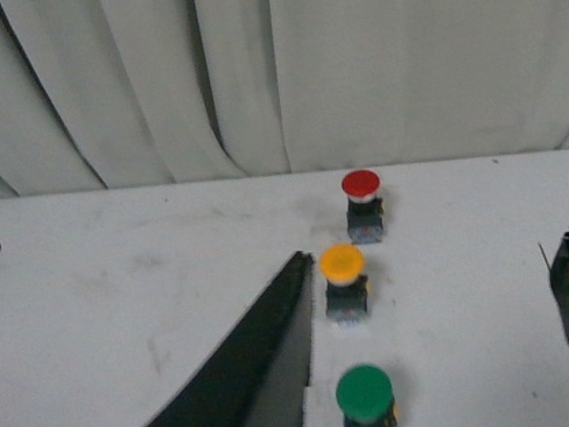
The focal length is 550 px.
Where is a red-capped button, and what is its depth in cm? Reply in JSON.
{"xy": [359, 183], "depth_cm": 53.1}
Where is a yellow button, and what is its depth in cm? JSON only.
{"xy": [341, 263], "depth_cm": 45.4}
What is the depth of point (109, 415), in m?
0.439
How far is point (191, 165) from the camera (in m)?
0.631
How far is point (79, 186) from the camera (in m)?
0.654
